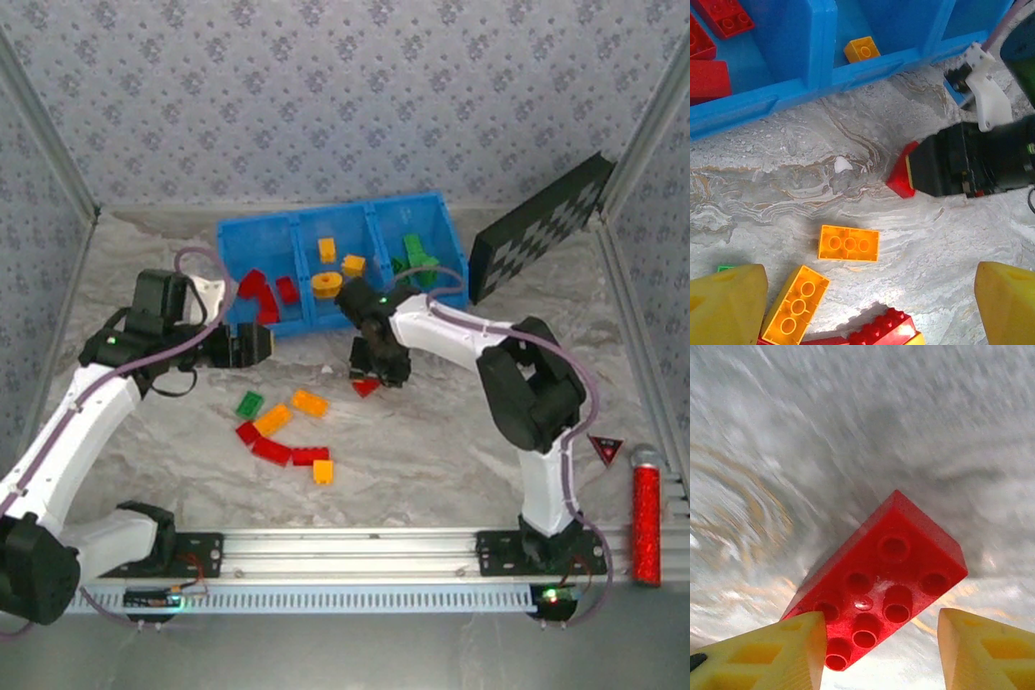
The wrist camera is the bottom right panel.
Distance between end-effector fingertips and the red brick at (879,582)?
1.5 centimeters

